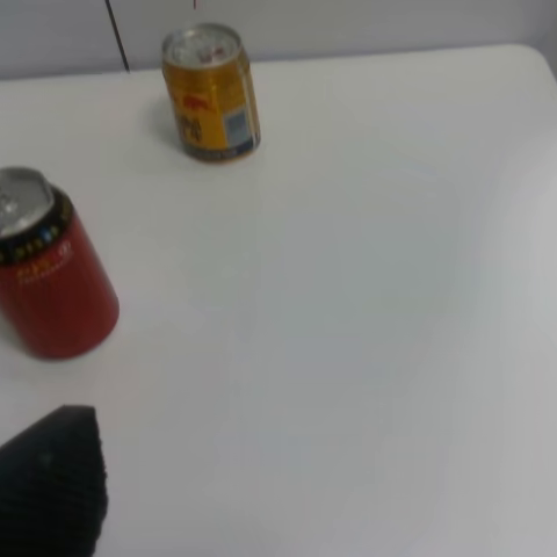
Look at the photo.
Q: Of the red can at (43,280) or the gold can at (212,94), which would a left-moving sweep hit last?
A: the red can
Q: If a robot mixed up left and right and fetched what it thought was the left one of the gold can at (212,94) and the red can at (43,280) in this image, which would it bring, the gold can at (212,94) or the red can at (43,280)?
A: the gold can
